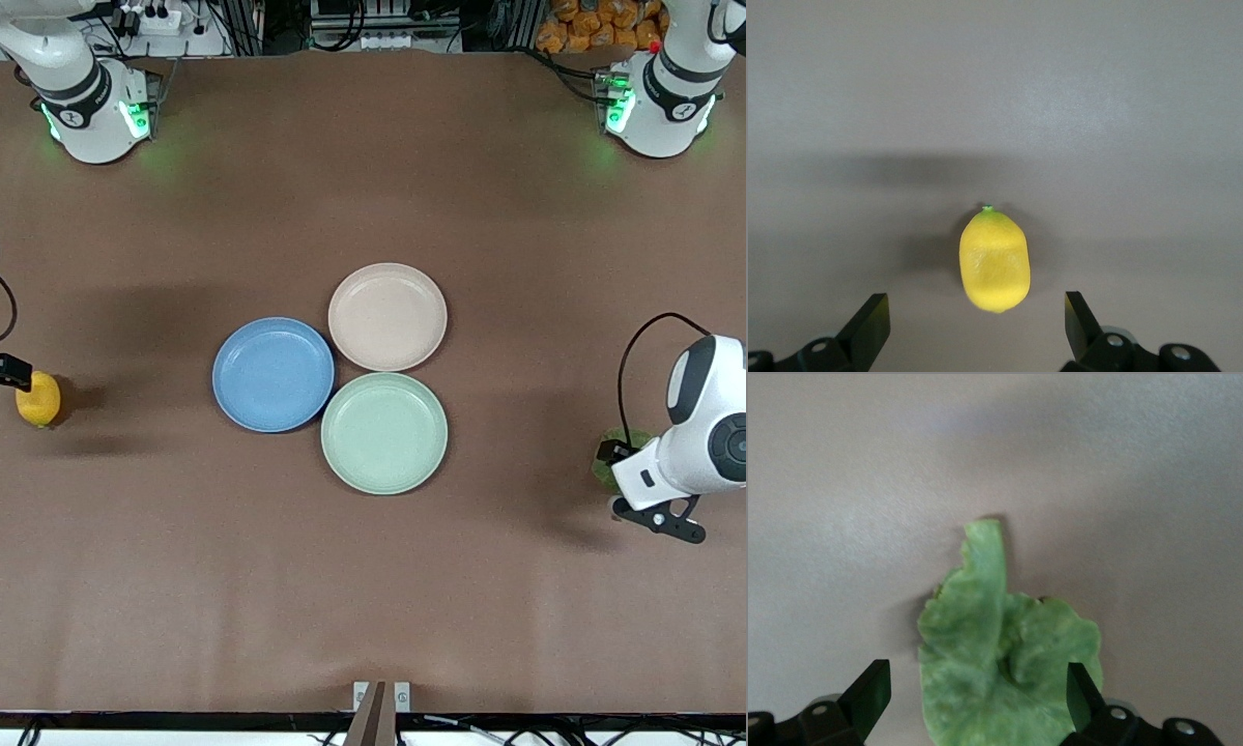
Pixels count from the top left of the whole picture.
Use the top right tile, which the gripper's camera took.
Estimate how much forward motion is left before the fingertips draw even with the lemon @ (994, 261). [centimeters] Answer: It's 7.2 cm.
